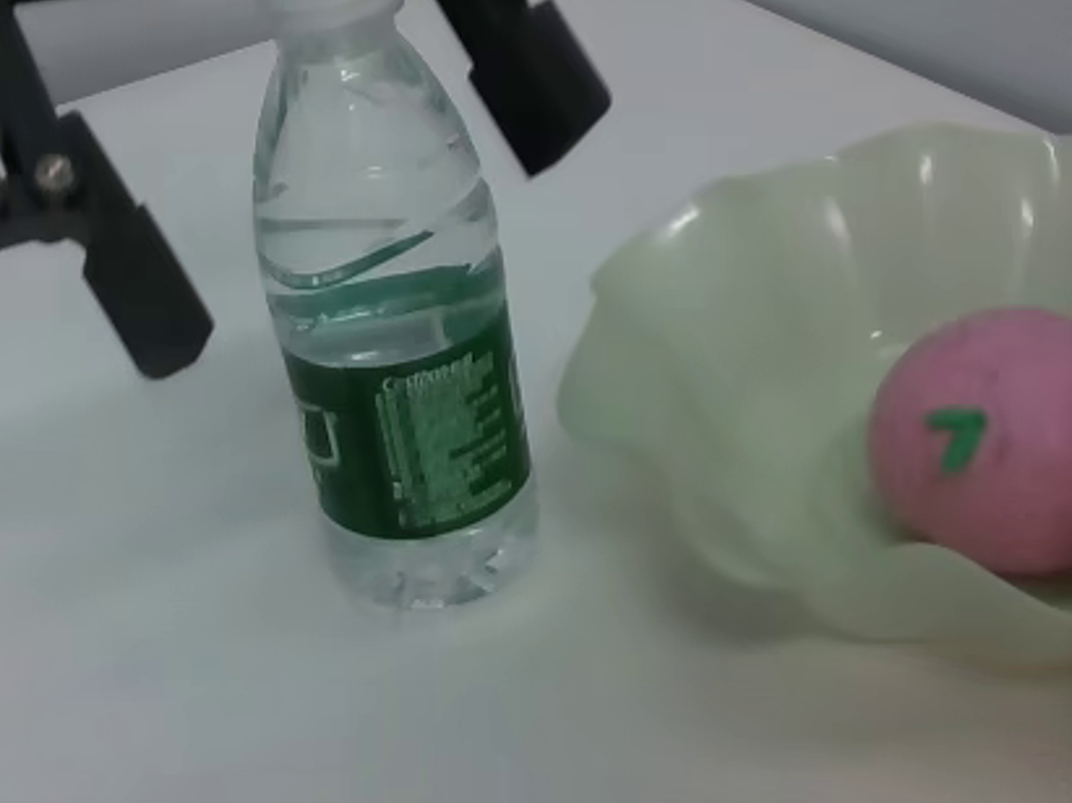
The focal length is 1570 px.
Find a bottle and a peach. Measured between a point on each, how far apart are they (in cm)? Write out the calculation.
Bottle: pixel (397, 293), depth: about 37.2 cm
Peach: pixel (1021, 439), depth: about 36.4 cm
Offset across the image: about 14.6 cm
Depth offset = 37.2 - 36.4 = 0.8 cm
Distance = sqrt(offset across the image^2 + depth offset^2) = sqrt(14.6^2 + 0.8^2) = 14.6 cm
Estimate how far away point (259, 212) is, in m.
0.379
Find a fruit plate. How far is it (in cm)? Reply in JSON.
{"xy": [804, 381], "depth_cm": 46.5}
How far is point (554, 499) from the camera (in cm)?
45.8
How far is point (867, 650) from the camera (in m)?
0.384
